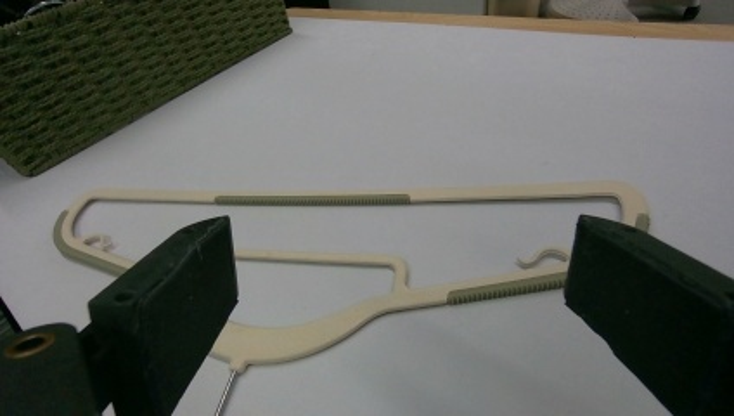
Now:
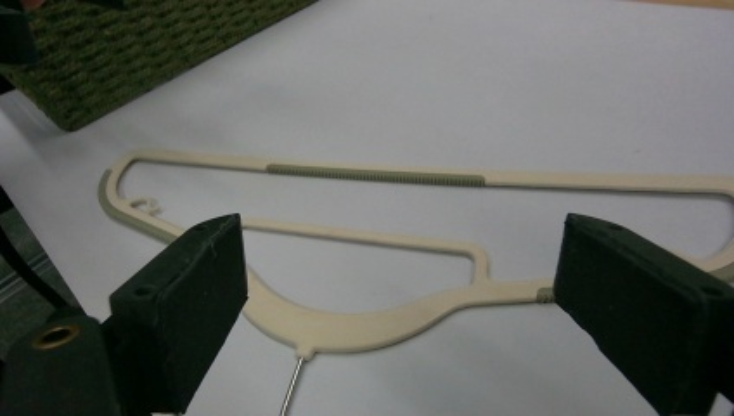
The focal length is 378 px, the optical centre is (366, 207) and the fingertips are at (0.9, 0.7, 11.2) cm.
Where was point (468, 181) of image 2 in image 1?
[395, 199]
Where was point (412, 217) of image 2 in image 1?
[344, 236]
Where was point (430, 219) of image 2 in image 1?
[359, 236]
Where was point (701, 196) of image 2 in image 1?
[595, 200]
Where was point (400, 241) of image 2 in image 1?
[331, 258]
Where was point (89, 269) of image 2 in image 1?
[41, 306]
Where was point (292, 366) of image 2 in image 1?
[225, 380]
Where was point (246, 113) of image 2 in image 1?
[200, 150]
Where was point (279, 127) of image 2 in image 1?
[229, 161]
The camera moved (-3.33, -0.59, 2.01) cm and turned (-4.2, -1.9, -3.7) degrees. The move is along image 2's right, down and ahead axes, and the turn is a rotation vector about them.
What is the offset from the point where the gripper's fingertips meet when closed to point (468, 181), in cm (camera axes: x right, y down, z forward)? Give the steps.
Match in image 1: (395, 199)
Lens distortion: small
With the camera's turn undone = (395, 199) rotated by (4.2, 1.9, 3.7) degrees = (409, 173)
Disparity in x = 409 - 468 = -59 px
Pixels from centre = 409 - 366 = 43 px
Depth = (focal length · move right - pixels from centre · move ahead) / disparity = (378 · (-3.33) - 43 · 2.01) / (-59) = (-1258.74 - 86.43) / (-59) = -1345.17 / (-59) = 22.8 cm
Right of the camera = (x - centre x) · depth / focal length = (468 - 366) · 22.8 / 378 = 6.2 cm
Down from the camera = (y - centre y) · depth / focal length = (181 - 207) · 22.8 / 378 = -1.6 cm
From the fingertips = (right, down, depth) - fingertips = (6.2, -1.6, 22.8) - (0.9, 0.7, 11.2) = (5.3, -2.3, 11.6) cm
Between the fingers? no
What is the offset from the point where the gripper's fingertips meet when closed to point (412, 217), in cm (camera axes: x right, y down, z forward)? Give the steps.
Match in image 1: (344, 236)
Lens distortion: small
With the camera's turn undone = (344, 236) rotated by (4.2, 1.9, 3.7) degrees = (356, 207)
Disparity in x = 356 - 412 = -56 px
Pixels from centre = 356 - 366 = -10 px
Depth = (focal length · move right - pixels from centre · move ahead) / disparity = (378 · (-3.33) - (-10) · 2.01) / (-56) = (-1258.74 - (-20.1)) / (-56) = -1238.64 / (-56) = 22.1 cm
Right of the camera = (x - centre x) · depth / focal length = (412 - 366) · 22.1 / 378 = 2.7 cm
Down from the camera = (y - centre y) · depth / focal length = (217 - 207) · 22.1 / 378 = 0.6 cm
From the fingertips = (right, down, depth) - fingertips = (2.7, 0.6, 22.1) - (0.9, 0.7, 11.2) = (1.8, -0.1, 10.9) cm
Between the fingers? no
